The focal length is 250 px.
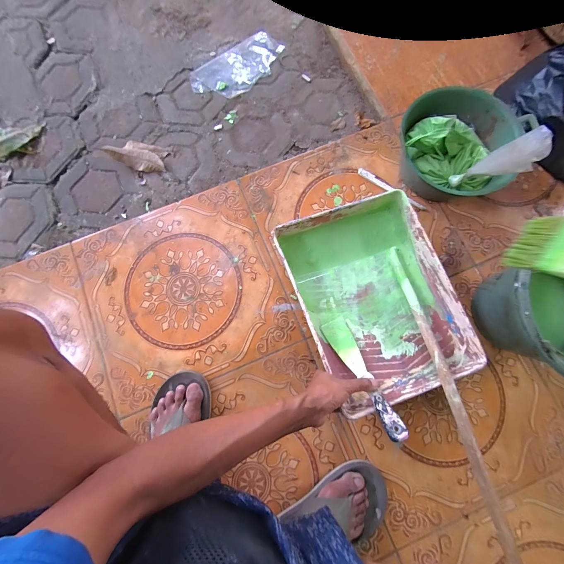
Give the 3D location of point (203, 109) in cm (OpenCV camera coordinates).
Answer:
(-21.2, -46.3, 68.1)

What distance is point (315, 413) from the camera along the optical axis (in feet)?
1.167

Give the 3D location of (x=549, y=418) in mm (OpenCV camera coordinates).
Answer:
(522, 267, 494)

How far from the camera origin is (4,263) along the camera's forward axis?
1.946 feet

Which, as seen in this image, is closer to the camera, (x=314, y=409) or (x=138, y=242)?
(x=314, y=409)

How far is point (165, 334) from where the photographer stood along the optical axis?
1.745 ft

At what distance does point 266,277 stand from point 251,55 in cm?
64.1

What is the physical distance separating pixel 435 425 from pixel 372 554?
0.254m

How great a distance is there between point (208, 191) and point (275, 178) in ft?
0.534

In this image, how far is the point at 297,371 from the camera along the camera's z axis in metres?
0.516

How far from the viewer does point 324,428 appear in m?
0.498

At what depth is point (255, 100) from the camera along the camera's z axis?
2.238ft

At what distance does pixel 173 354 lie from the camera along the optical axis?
1.720 ft

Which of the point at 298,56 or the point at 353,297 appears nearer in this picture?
the point at 353,297

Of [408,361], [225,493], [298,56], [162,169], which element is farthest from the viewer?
[298,56]

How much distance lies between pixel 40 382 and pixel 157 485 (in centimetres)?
14.6

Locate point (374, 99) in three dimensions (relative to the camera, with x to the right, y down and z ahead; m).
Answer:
(0.239, -0.469, 0.651)

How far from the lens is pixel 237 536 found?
25.9cm

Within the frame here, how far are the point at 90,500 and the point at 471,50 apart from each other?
1.129 m

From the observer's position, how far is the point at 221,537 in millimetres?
244

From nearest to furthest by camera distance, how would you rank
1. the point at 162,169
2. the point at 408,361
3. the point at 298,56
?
the point at 408,361
the point at 162,169
the point at 298,56

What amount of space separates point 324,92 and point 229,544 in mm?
887

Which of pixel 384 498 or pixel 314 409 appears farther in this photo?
pixel 384 498
